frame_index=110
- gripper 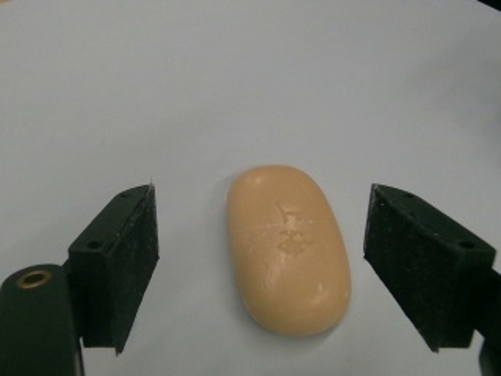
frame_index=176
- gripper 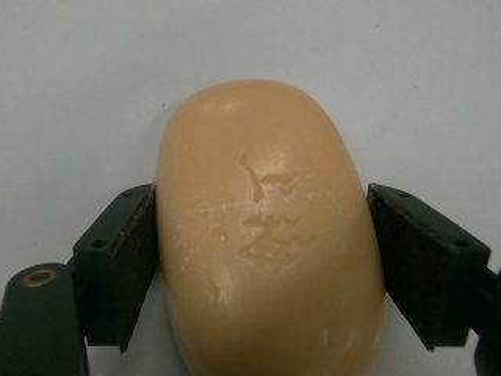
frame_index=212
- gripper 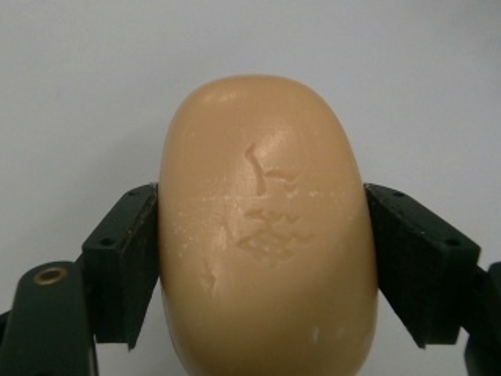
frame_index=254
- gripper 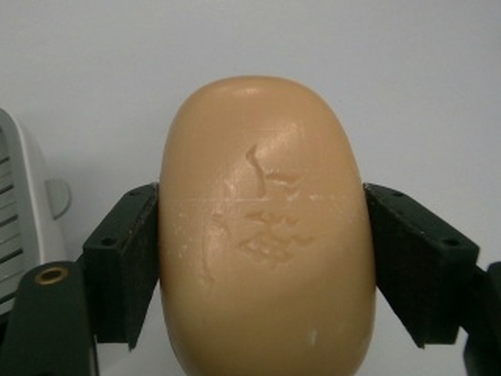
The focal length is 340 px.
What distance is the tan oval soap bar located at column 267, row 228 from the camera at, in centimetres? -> 7.7
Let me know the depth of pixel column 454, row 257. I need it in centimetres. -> 6.9
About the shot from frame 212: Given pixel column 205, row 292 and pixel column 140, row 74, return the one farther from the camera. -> pixel column 140, row 74
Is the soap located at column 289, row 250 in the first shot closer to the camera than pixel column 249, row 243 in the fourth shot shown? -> No
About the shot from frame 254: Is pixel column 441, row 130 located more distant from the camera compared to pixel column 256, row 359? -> Yes
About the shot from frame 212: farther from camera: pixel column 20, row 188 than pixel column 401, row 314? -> Yes
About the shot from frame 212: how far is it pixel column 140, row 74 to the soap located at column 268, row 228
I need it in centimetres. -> 15.1
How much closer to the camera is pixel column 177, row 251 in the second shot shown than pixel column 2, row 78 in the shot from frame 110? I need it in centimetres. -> 15.8
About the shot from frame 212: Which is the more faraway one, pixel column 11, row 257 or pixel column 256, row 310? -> pixel column 11, row 257
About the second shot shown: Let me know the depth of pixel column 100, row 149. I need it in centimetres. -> 11.3
